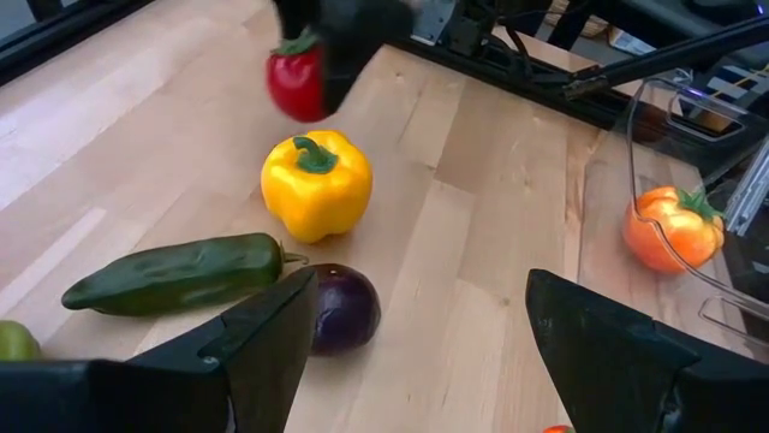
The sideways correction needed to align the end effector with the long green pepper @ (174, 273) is 14 cm to the left.
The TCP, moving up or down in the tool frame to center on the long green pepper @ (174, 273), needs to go 6 cm down.
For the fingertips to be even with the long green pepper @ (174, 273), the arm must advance 12 cm.
